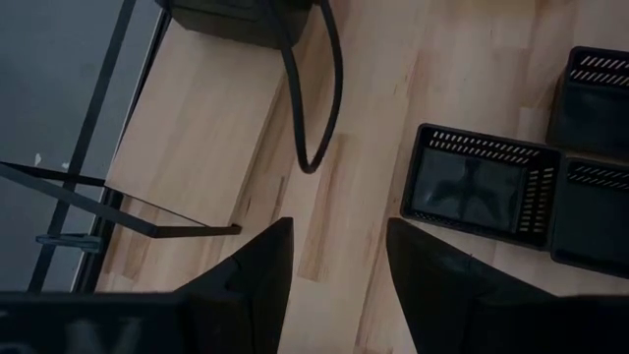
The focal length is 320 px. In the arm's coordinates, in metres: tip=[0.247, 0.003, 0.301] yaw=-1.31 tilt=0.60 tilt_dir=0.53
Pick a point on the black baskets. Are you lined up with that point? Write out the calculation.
Black baskets: pixel (477, 187)
Spot straight below the gripper: (369, 247)
Error right in the image ≈ 0.138 m
Error up in the image ≈ 0.074 m
Image right, in the arm's axes = (cos(yaw), sin(yaw)) = (cos(-1.31), sin(-1.31)) = (0.258, -0.966)
Image up, in the arm's axes = (-sin(yaw), cos(yaw)) = (0.966, 0.258)
Move = error right * image right + error up * image up = 0.138 * (0.258, -0.966) + 0.074 * (0.966, 0.258) = (0.107, -0.114) m
Goal = tip + move = (0.247, 0.003) + (0.107, -0.114) = (0.354, -0.111) m
Length of the move = sqrt(0.107^2 + (-0.114)^2) = 0.156 m
Lined up (within 0.02 m)? 0.156 >= 0.02, so no
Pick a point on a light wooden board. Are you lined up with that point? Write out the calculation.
Light wooden board: pixel (187, 128)
Spot straight below the gripper: (369, 247)
Error right in the image ≈ -0.236 m
Error up in the image ≈ 0.157 m
Image right, in the arm's axes = (cos(yaw), sin(yaw)) = (cos(-1.31), sin(-1.31)) = (0.258, -0.966)
Image up, in the arm's axes = (-sin(yaw), cos(yaw)) = (0.966, 0.258)
Move = error right * image right + error up * image up = -0.236 * (0.258, -0.966) + 0.157 * (0.966, 0.258) = (0.091, 0.268) m
Goal = tip + move = (0.247, 0.003) + (0.091, 0.268) = (0.338, 0.271) m
Length of the move = sqrt(0.091^2 + 0.268^2) = 0.283 m
Lined up (within 0.02 m)? 0.283 >= 0.02, so no
